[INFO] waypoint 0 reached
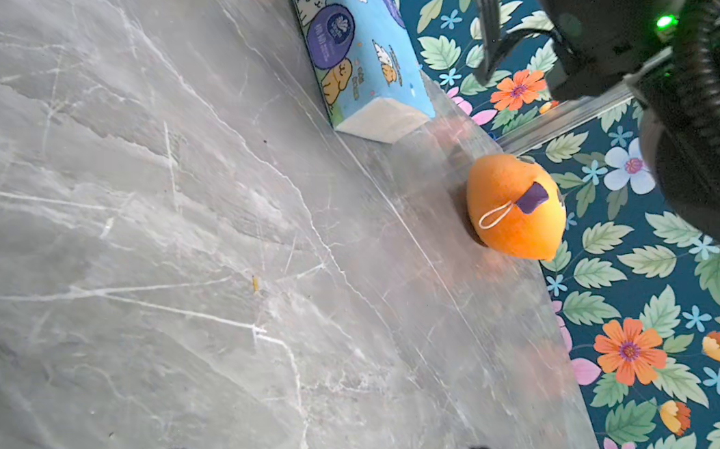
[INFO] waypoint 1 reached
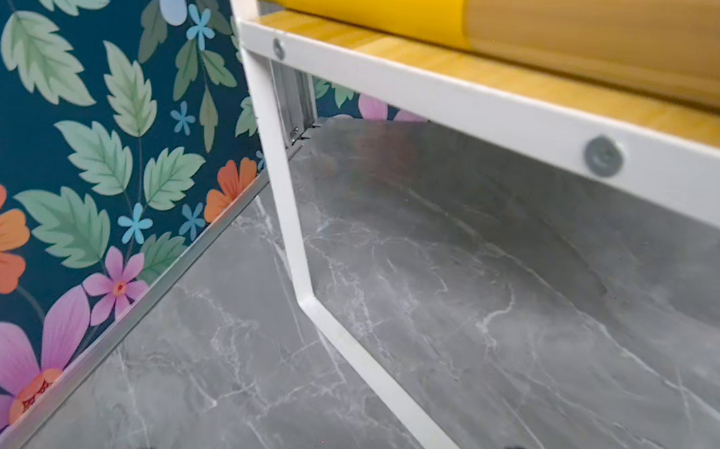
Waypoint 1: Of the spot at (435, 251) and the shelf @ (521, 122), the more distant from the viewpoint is the spot at (435, 251).
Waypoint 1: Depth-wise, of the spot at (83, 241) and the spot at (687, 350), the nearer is the spot at (687, 350).
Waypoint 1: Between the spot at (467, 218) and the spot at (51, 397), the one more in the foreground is the spot at (51, 397).
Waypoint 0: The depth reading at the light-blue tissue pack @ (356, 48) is 36.2 centimetres.
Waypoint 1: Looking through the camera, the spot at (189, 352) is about 27.0 centimetres away.
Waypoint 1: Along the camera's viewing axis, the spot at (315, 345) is 26.5 centimetres out.
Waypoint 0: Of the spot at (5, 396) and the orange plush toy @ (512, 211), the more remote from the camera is the orange plush toy @ (512, 211).
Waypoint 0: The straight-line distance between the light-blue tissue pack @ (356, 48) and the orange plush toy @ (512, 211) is 23.5 centimetres.
